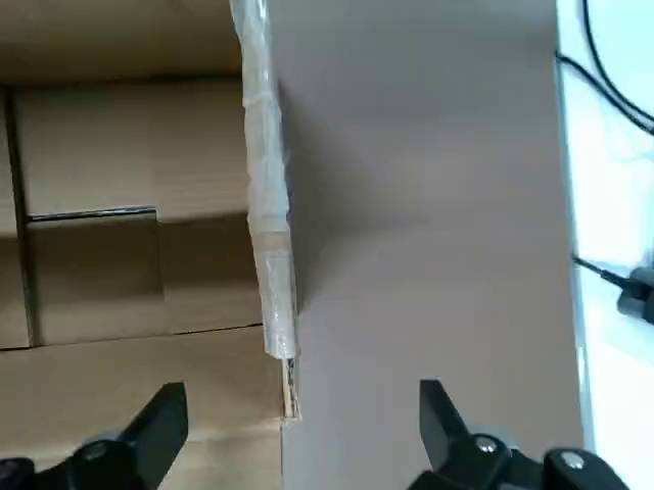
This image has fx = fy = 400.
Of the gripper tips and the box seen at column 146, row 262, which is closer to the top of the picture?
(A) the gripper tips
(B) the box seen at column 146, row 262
B
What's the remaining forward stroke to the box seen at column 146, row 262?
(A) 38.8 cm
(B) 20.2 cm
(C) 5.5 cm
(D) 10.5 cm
B
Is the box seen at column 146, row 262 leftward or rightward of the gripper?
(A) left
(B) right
A
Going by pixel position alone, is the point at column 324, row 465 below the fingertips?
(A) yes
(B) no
A
